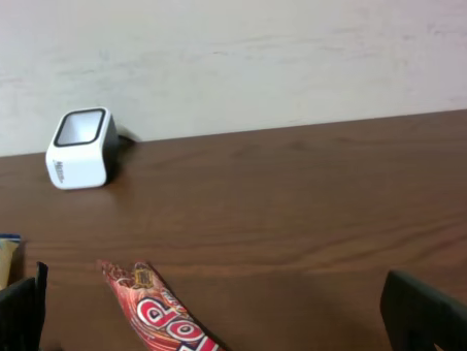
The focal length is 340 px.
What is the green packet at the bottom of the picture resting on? The packet is red, and it's on a brown wooden surface.
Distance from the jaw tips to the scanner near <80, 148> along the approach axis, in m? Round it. 0.38 metres.
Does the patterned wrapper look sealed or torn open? It looks sealed.
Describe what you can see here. A brown wood-grain surface against a pale wall holds a white boxy device with a dark-framed face, a shiny red patterned packet and part of another item at the left edge, with dark gripper fingers at the lower sides.
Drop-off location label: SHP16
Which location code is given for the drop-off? SHP16
